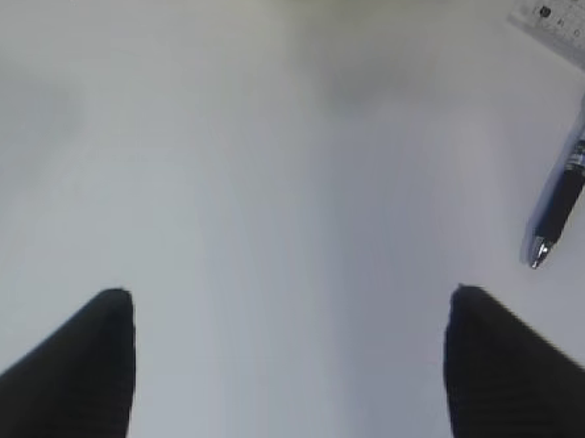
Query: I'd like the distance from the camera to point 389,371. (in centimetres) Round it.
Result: 33 cm
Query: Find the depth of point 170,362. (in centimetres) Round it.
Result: 32 cm
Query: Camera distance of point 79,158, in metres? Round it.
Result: 0.32 m
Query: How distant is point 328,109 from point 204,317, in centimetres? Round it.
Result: 12 cm
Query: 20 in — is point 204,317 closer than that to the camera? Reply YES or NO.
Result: YES
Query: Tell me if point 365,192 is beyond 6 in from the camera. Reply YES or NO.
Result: YES
